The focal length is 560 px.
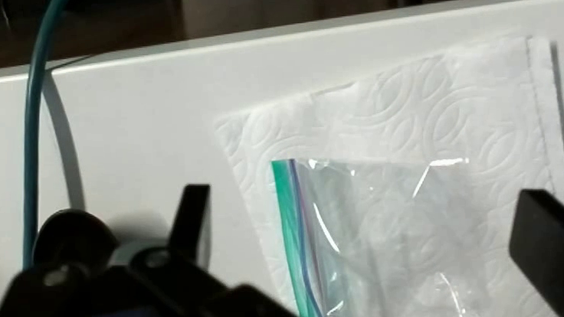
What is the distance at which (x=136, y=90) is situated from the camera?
336 millimetres

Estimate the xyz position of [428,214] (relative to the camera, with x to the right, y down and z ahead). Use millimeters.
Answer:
(89, 34, 349)

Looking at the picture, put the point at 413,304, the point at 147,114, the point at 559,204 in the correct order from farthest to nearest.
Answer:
the point at 413,304
the point at 147,114
the point at 559,204

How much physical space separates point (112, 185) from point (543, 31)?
27.0 centimetres

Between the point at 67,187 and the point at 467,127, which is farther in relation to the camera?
the point at 67,187

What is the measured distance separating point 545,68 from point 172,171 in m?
0.224

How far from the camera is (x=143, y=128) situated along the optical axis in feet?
1.130

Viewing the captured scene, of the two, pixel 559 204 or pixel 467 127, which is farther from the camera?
pixel 467 127

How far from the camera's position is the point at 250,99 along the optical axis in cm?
33.2

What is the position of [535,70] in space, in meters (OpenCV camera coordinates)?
(0.136, -0.048, 0.309)

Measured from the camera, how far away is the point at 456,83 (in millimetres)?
317

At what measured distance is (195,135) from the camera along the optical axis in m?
0.343

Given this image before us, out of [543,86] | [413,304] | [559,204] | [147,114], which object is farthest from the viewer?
[413,304]

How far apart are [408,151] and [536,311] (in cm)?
13.8

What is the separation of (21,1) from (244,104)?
42.80 inches

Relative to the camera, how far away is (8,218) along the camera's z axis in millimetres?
383

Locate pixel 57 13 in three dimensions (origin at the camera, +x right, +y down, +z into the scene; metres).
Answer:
(-0.139, -0.090, 0.341)

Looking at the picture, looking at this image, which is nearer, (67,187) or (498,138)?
(498,138)

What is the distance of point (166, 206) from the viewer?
1.196ft

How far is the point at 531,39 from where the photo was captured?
0.994ft

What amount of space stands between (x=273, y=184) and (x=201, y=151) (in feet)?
0.163

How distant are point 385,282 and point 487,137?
0.372 ft

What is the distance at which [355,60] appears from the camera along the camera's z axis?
31.8cm
